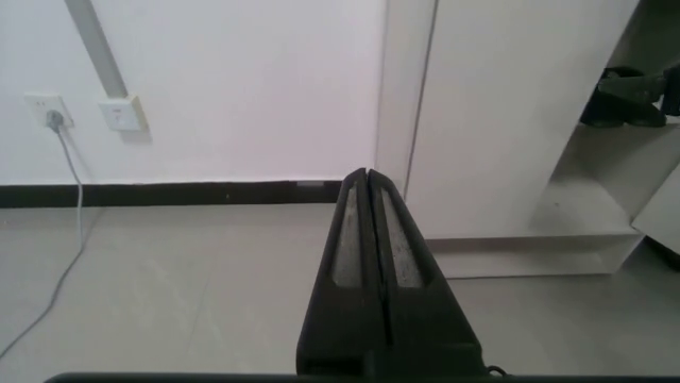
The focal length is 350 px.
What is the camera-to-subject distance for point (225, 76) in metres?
0.64

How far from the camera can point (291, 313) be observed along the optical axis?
0.62 metres

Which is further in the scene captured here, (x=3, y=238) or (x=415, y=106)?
(x=3, y=238)

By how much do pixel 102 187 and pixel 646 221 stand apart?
106.2 centimetres

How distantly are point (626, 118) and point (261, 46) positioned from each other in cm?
59.6

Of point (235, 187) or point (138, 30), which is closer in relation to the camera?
point (138, 30)

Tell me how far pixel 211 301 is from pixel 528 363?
0.56 meters

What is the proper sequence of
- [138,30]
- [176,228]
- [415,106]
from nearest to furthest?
[415,106] < [138,30] < [176,228]

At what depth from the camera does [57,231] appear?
738 mm

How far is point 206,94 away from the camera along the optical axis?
659mm

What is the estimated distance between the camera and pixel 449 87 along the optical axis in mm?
437

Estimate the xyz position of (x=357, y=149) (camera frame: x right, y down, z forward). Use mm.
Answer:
(37, -98, 750)

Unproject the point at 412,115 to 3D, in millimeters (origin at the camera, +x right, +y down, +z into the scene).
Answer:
(96, -104, 457)

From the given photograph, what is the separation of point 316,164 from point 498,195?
14.85 inches

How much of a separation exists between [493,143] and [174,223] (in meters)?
0.66

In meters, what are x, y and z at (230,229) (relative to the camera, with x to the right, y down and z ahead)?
(-0.239, 0.075, 0.753)

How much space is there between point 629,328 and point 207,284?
777mm

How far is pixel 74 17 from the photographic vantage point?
56.4cm

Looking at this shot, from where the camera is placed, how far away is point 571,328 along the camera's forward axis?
61.7 centimetres

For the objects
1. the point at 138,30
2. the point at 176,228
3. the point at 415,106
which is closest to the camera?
the point at 415,106

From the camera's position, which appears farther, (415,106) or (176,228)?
(176,228)

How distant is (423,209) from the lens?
56.3cm

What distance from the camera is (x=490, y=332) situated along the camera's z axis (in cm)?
60.8
